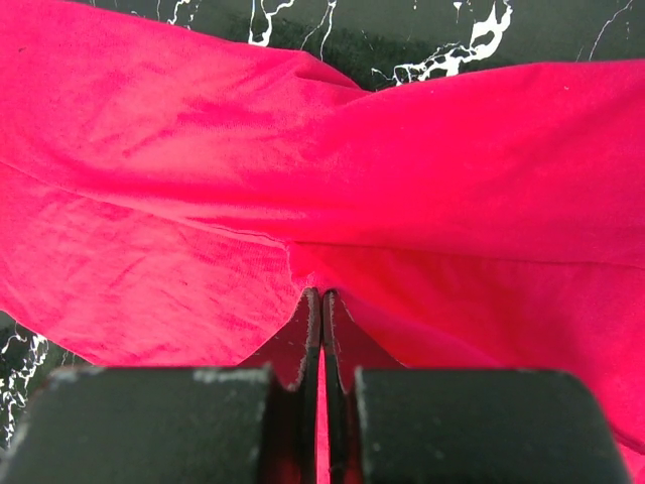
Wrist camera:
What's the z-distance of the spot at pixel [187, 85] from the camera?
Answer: 26.5 cm
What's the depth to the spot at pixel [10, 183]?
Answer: 36.1 cm
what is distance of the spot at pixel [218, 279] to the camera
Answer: 28.7 cm
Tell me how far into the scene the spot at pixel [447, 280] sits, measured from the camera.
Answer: 22.2 cm
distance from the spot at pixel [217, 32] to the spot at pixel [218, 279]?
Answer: 16.8 cm
